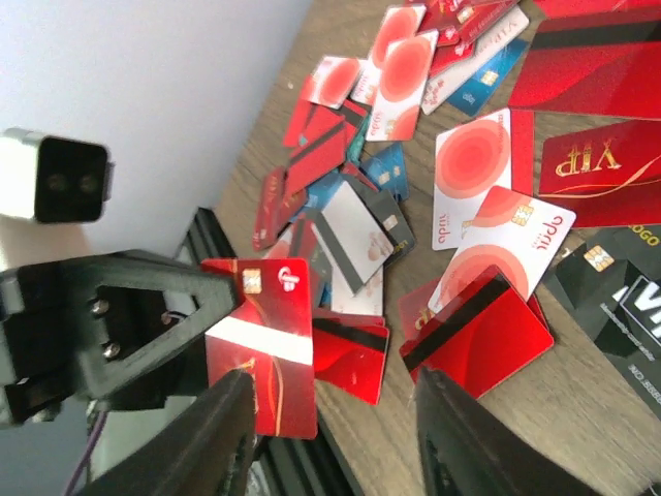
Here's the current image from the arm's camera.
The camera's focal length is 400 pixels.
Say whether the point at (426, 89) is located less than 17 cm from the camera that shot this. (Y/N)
N
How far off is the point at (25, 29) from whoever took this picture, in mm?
450 mm
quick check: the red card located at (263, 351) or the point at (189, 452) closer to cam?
the point at (189, 452)
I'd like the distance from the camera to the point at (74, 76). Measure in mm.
490 mm
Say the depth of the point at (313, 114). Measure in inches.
16.7 in
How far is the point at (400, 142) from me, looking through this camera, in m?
0.319 m
